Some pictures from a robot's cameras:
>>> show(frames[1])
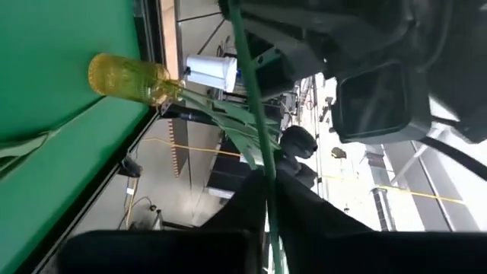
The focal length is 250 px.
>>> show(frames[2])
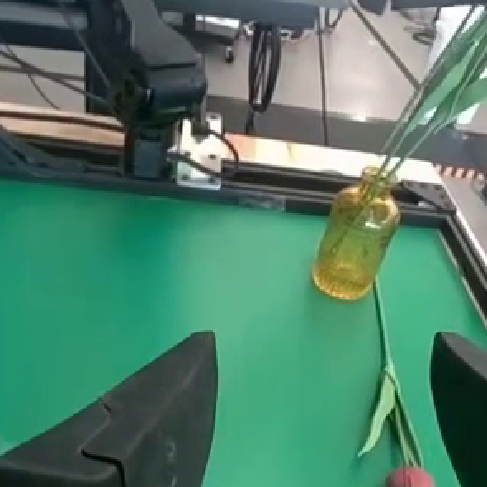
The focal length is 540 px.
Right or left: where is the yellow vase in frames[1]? left
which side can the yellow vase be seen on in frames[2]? right
